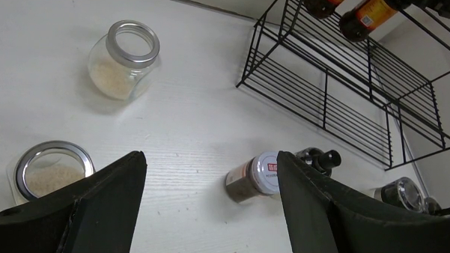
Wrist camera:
**Report fingertip-to-silver-lidded jar at (52,165) range. (in centimetres) Just the number.**
30.9

**Euclidean distance, fingertips → the white printed lid at (263,167) (centimetres)? Just the number.**
27.2

